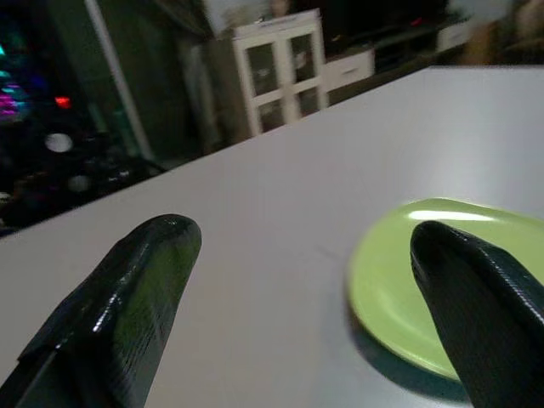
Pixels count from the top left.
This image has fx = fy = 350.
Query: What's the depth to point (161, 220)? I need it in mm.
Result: 88mm from the camera.
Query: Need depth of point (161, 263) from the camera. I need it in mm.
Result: Looks like 78mm.
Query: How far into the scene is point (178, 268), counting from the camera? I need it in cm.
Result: Depth: 8.9cm.
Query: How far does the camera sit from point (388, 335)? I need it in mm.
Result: Looks like 243mm.
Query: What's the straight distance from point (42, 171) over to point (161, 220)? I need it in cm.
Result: Straight line: 95.0cm.
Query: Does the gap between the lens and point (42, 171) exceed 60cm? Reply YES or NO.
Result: YES
